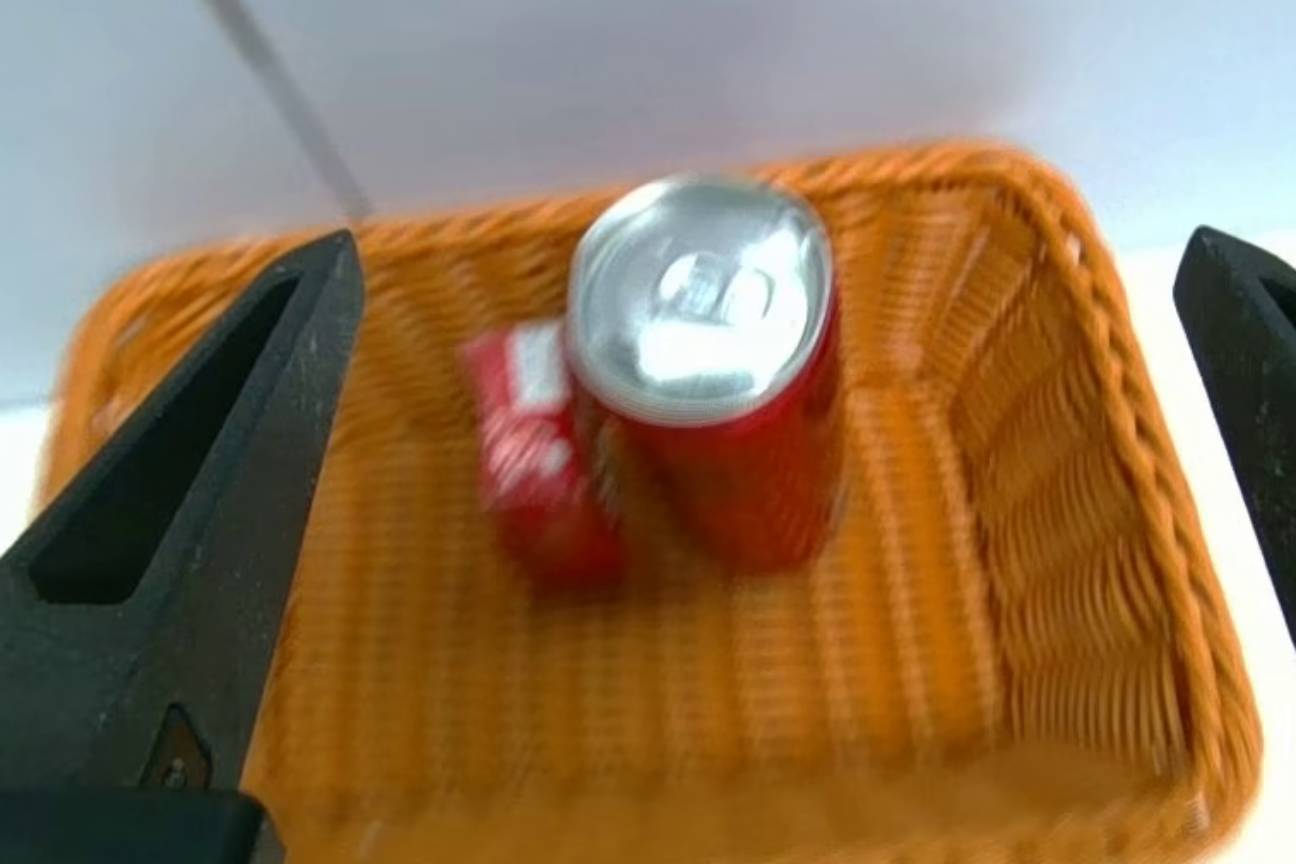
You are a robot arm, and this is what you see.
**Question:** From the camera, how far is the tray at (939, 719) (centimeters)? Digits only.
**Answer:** 33.9

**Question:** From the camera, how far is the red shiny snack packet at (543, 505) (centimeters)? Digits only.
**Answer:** 30.3

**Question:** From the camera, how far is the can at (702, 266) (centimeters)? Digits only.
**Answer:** 25.4

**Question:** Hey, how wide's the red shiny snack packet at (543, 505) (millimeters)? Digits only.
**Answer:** 29

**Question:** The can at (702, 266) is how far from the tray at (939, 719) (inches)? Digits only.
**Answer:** 6.9

